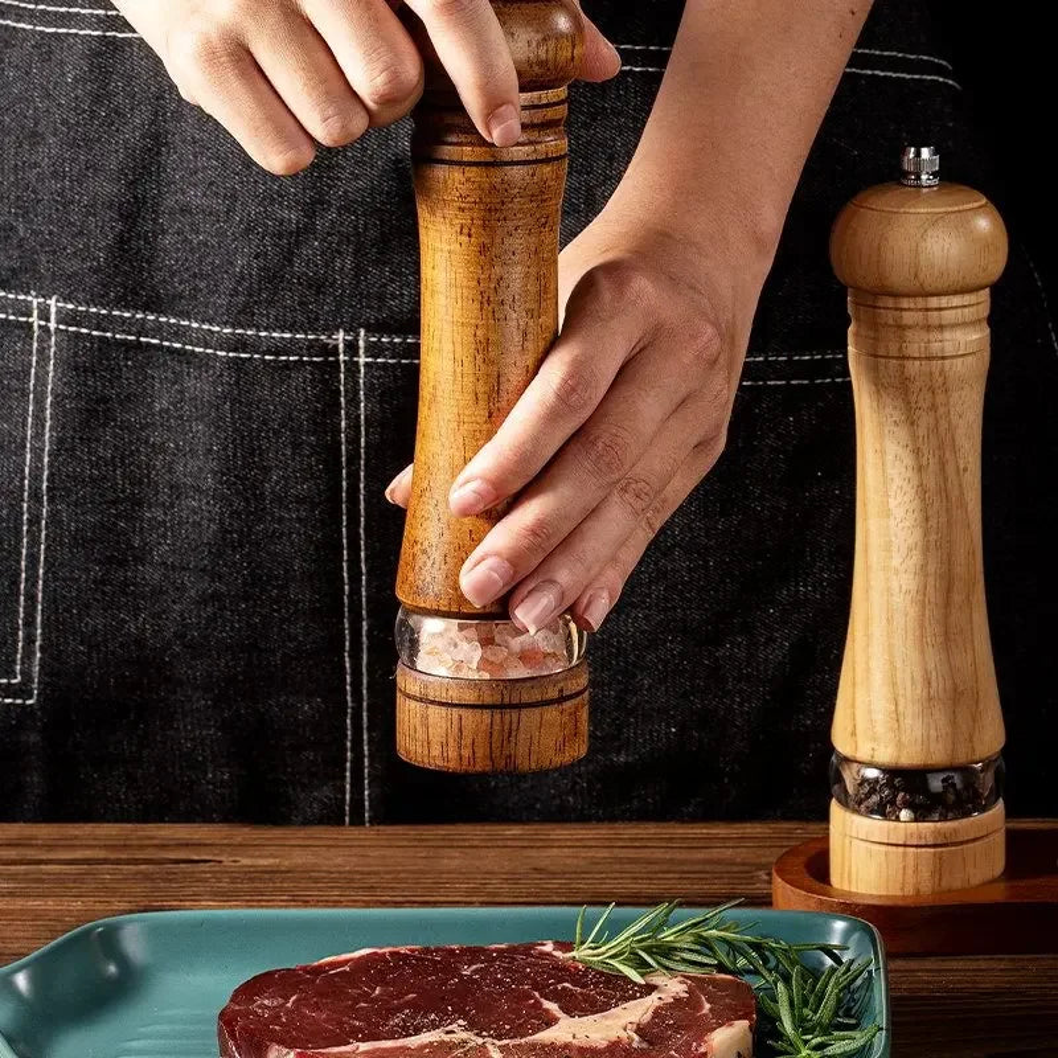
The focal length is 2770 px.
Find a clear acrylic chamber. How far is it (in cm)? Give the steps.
Position in the image: (486, 647)
Opposite edges: (397, 642), (583, 652)
Span in pixels = sqrt((583 - 397)^2 + (652 - 642)^2) = 186 px
Real span ≈ 5.2 cm
Depth = focal length * real span / span in pixels = 2770 * 5.2 / 186 = 77.4 cm
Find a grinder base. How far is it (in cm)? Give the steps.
Position in the image: (492, 721)
Opposite edges: (397, 722), (586, 720)
Span in pixels = sqrt((586 - 397)^2 + (722 - 720)^2) = 189 px
Real span ≈ 5.1 cm
Depth = focal length * real span / span in pixels = 2770 * 5.1 / 189 = 74.7 cm
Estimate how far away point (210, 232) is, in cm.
108.8
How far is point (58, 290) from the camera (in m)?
1.095
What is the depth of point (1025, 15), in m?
1.116
